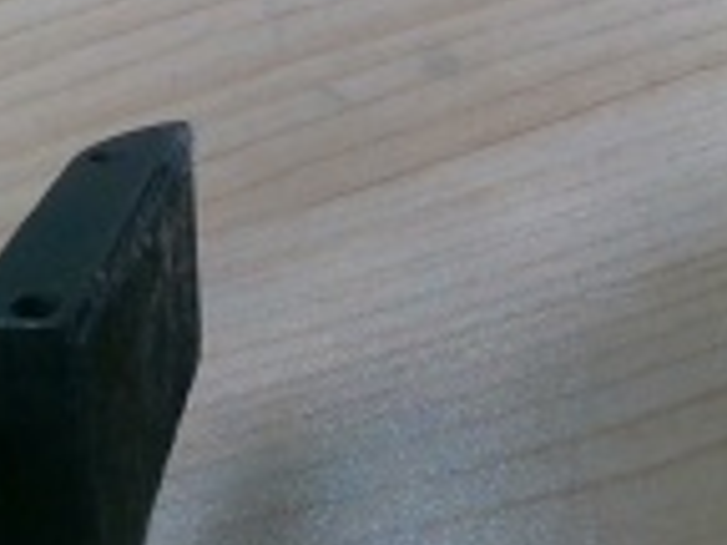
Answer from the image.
Prompt: At what distance from the camera does pixel (174, 239) appear?
Response: 9.7 cm.

Prompt: I'm checking: pixel (239, 93) further than 8.3 cm from the camera? (Y/N)
Response: Y.

Prompt: Pixel (58, 386) is how far from the camera?
Response: 7.2 cm.

